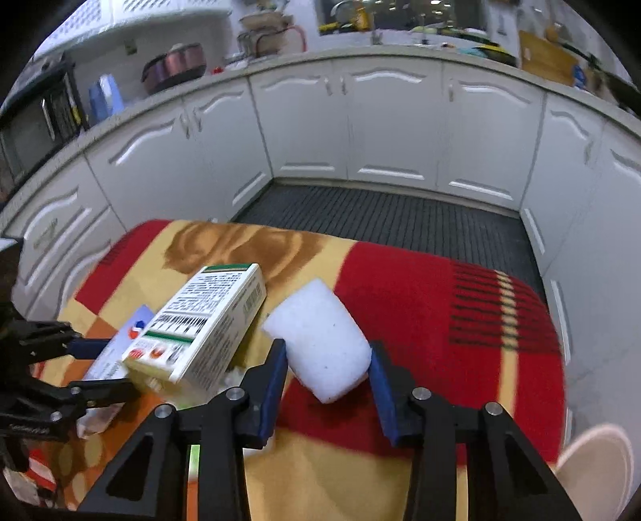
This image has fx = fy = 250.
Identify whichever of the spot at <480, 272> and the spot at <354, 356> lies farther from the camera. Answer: the spot at <480, 272>
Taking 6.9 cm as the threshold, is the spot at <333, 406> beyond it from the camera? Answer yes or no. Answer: yes
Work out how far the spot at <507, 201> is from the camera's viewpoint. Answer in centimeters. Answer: 90.2 cm
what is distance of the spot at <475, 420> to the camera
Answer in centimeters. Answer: 6.2 cm
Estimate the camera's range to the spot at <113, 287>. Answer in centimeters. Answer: 23.0 cm
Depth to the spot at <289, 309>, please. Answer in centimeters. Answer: 12.4 cm
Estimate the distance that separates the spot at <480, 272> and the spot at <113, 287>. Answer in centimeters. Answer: 39.4 cm
